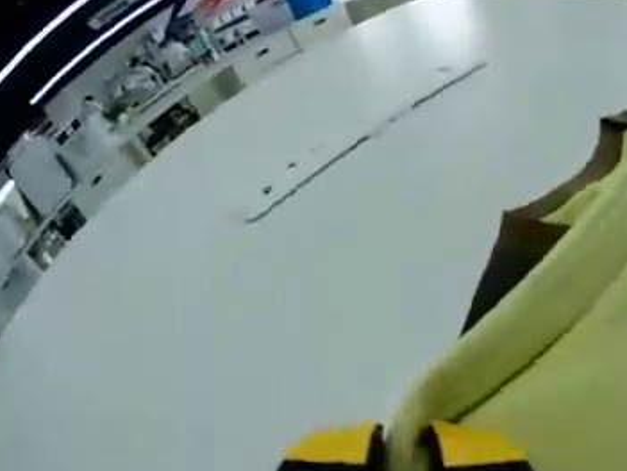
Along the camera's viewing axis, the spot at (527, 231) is 16.9 cm out.
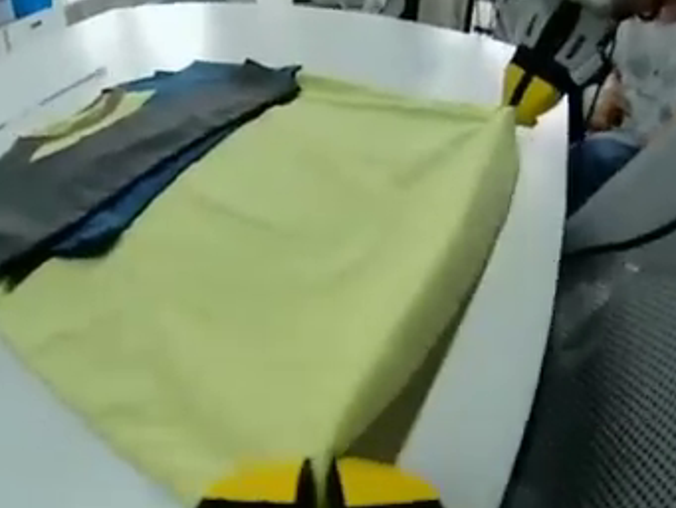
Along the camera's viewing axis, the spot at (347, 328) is 17.1 cm out.
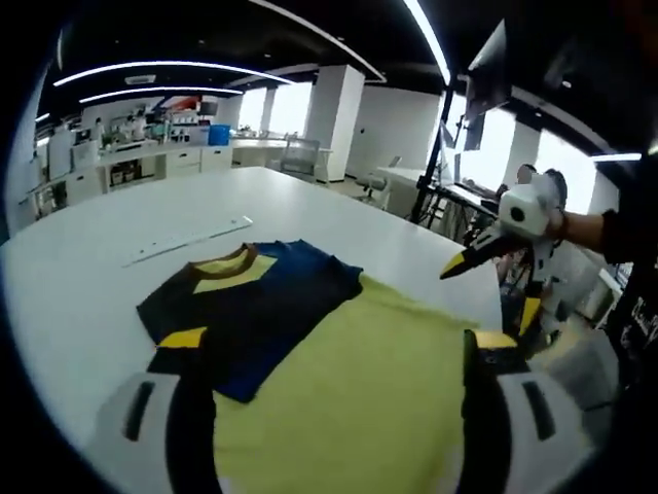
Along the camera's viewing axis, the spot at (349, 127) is 417.0 cm out.
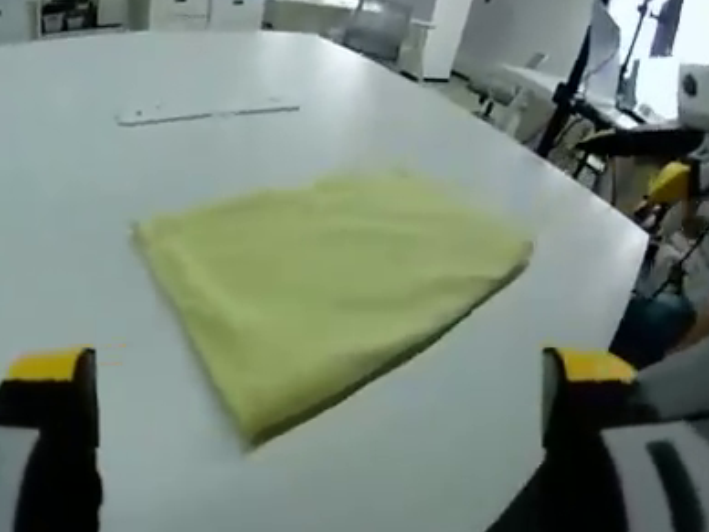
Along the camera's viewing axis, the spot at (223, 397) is 22.6 cm out.
